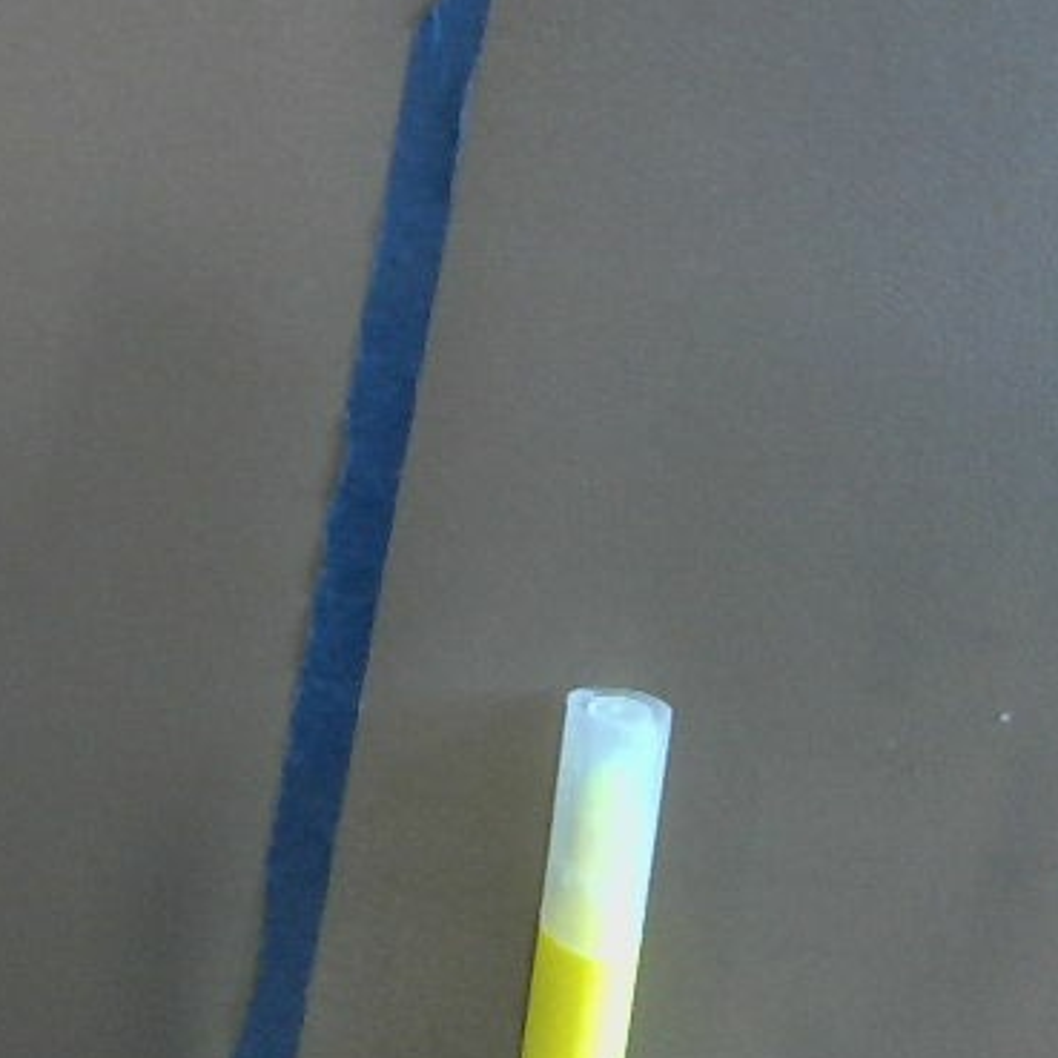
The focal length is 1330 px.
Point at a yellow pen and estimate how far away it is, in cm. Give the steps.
Pixel: (617, 729)
Edges: (546, 878), (646, 891)
Apparent size = √((646 − 546)² + (891 − 878)²) = 101 px
True size ≈ 1.5 cm
Depth = focal length × true size / apparent size = 1330 × 1.5 / 101 = 19.8 cm
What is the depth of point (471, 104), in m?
0.194
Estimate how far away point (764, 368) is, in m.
0.199
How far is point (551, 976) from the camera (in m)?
0.205
